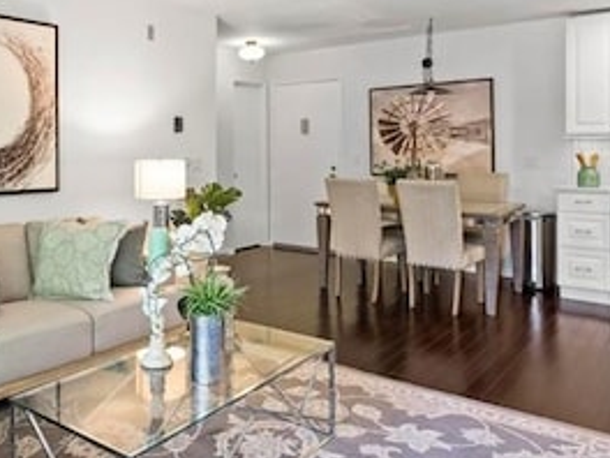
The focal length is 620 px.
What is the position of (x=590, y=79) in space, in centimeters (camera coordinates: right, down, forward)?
(231, -127, 546)

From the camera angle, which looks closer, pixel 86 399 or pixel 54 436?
pixel 86 399

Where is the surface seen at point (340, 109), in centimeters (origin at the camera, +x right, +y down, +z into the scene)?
(36, -138, 708)

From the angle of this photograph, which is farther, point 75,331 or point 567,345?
point 567,345

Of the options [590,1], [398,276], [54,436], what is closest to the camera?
[54,436]

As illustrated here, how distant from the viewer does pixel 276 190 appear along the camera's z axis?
7.57 meters

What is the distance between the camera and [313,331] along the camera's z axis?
4.32 meters

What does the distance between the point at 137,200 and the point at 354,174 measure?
10.7ft

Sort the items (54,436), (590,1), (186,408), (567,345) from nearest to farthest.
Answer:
(186,408) < (54,436) < (567,345) < (590,1)

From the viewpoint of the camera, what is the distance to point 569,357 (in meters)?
4.04

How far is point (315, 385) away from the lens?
3323 mm

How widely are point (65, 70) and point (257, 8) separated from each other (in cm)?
176

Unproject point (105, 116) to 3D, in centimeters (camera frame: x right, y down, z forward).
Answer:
(-140, -78, 405)

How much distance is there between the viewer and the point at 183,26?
4.65 meters

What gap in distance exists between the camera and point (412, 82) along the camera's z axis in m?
6.65

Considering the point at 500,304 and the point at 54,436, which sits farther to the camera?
the point at 500,304

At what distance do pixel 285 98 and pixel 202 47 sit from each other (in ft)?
8.69

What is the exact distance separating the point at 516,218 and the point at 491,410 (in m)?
2.67

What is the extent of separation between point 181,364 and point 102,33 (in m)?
2.53

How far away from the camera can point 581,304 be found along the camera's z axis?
17.5 feet

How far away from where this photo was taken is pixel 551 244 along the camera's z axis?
5.73 metres

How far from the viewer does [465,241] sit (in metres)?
5.34

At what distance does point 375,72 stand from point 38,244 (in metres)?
4.53
